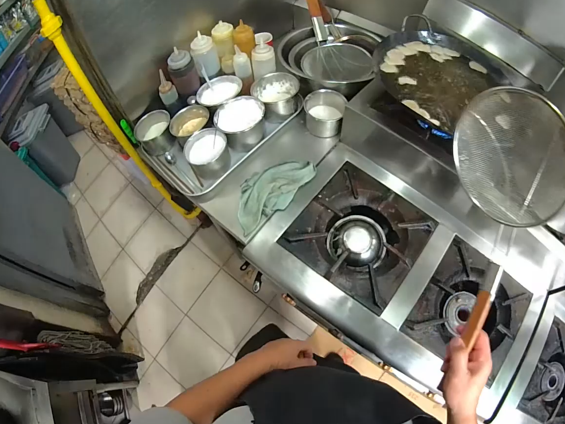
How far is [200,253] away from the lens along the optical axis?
151.0 centimetres

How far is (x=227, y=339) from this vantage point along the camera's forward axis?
1.30m

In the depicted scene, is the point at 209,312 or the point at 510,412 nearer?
the point at 510,412

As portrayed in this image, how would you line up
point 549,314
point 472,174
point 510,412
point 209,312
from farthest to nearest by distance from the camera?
point 209,312, point 549,314, point 510,412, point 472,174

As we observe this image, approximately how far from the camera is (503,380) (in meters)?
0.51

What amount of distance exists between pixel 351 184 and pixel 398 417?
0.60m

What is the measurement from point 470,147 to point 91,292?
5.646 ft

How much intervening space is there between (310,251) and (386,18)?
0.86 meters

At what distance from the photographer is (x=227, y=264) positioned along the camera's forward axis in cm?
146.8

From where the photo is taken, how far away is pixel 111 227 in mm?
1635

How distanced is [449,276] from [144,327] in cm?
142.9

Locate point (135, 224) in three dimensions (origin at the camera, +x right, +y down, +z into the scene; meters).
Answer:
(-0.850, 0.060, 1.592)

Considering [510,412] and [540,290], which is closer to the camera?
[510,412]

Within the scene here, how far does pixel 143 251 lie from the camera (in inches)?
60.62

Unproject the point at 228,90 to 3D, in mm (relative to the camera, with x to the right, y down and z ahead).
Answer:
(-170, -357, 833)

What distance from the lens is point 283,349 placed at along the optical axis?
1.773ft

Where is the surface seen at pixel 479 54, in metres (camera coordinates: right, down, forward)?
(0.534, -0.469, 0.640)

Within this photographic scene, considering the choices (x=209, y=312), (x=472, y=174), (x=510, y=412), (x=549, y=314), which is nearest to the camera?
(x=472, y=174)

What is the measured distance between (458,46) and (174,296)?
1581 mm

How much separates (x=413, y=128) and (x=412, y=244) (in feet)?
0.94

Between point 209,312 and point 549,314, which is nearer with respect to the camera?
point 549,314

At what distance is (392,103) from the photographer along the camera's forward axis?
67.5 cm

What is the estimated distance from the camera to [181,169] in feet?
2.72
